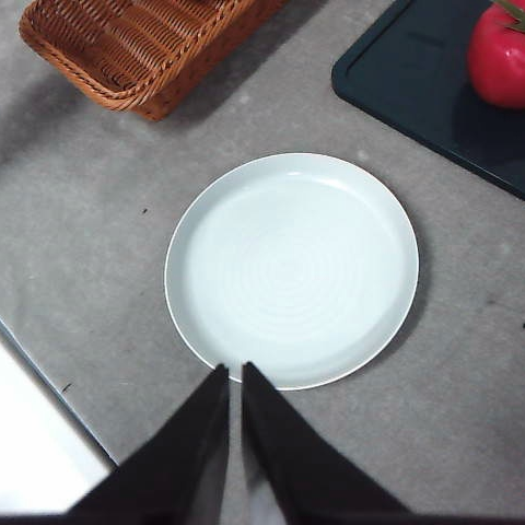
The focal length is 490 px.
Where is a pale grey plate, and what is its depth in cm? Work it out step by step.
Position in the image: (290, 268)
Edges: (175, 230), (411, 307)
Size in the image = √((411 - 175)² + (307 - 230)²) = 248 px
True size ≈ 18.5 cm
Depth = focal length · true size / size in the image = 490 · 18.5 / 248 = 36.6 cm
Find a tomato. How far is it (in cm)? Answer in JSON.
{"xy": [520, 54], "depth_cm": 32.0}
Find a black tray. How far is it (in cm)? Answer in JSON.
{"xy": [421, 77], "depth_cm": 40.3}
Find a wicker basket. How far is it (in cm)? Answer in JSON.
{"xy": [138, 45], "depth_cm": 49.4}
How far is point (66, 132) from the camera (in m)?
0.487
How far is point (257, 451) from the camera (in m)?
0.094
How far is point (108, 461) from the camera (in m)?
0.358
